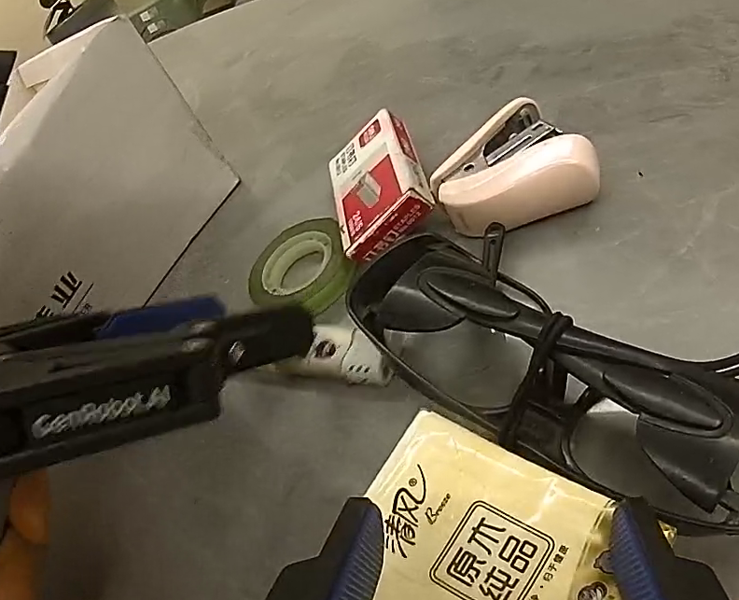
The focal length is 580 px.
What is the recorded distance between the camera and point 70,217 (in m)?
0.245

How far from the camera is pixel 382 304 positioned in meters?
0.180

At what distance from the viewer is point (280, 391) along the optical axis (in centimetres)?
21.4

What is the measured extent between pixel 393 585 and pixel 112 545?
144mm

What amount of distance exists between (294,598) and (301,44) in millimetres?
428

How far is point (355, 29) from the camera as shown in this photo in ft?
1.319

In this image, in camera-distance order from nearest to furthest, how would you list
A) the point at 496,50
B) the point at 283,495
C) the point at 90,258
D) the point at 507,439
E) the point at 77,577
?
the point at 507,439 → the point at 283,495 → the point at 77,577 → the point at 90,258 → the point at 496,50

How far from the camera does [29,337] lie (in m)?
0.179

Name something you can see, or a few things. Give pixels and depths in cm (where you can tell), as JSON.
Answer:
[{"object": "tube", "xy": [347, 361], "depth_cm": 19.6}, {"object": "yellow tissue pack", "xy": [506, 557], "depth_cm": 11.9}, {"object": "glasses", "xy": [590, 403]}]

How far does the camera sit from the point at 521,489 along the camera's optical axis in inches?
4.97

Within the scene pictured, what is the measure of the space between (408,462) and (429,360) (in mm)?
54

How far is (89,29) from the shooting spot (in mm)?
260

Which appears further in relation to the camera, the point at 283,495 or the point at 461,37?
the point at 461,37

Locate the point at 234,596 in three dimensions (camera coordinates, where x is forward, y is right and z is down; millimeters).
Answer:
(171, -50, 96)

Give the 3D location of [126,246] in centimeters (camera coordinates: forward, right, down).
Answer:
(27.4, -12.5, -2.9)

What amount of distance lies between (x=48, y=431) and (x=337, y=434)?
0.102 m

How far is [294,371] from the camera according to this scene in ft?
0.690

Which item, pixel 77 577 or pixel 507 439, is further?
pixel 77 577
